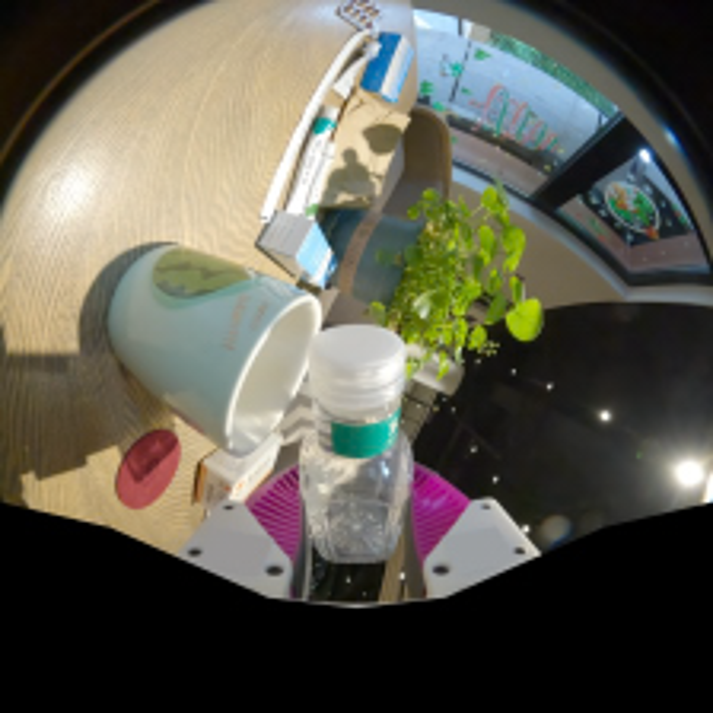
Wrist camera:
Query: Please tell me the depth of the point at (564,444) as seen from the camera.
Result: Relative to the camera, the point at (564,444) sits at a depth of 216.6 centimeters.
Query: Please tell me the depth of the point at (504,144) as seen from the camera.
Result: The distance from the camera to the point at (504,144) is 91.2 centimeters.
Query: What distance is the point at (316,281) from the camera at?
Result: The z-distance from the camera to the point at (316,281) is 28.4 centimeters.
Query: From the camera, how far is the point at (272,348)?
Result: From where the picture was taken, the point at (272,348) is about 16.2 centimeters away.
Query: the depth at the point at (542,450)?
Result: Relative to the camera, the point at (542,450) sits at a depth of 248.2 centimeters.
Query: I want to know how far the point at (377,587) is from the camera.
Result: The z-distance from the camera to the point at (377,587) is 417.4 centimeters.
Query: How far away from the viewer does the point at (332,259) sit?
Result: Looking through the camera, the point at (332,259) is about 29.8 centimeters away.
